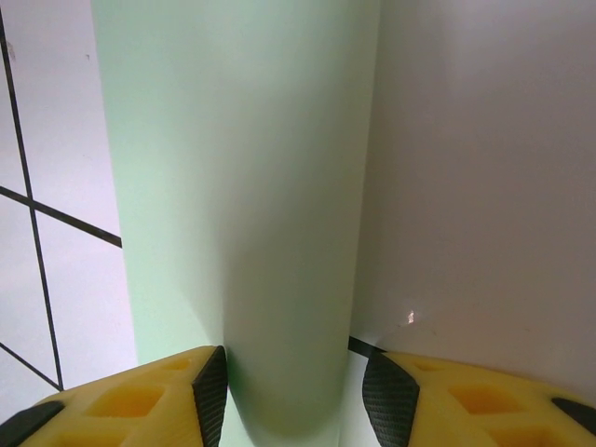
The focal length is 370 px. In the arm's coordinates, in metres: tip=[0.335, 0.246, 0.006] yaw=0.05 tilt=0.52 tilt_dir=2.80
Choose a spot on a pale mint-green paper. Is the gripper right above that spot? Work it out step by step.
Pale mint-green paper: at (238, 98)
Where the gripper would land: (305, 363)
Gap right in the image ~ -0.012 m
Gap up in the image ~ 0.064 m
Image right, in the arm's axes = (cos(yaw), sin(yaw)) = (cos(0.05), sin(0.05)) = (0.999, 0.050)
Image up, in the arm's axes = (-sin(yaw), cos(yaw)) = (-0.050, 0.999)
Move = gap right * image right + gap up * image up = -0.012 * (0.999, 0.050) + 0.064 * (-0.050, 0.999) = (-0.015, 0.063) m
Goal = tip + move = (0.335, 0.246) + (-0.015, 0.063) = (0.320, 0.309) m
Length of the move = sqrt((-0.015)**2 + 0.063**2) = 0.065 m
Lined up (within 0.02 m)? 0.065 >= 0.02, so no
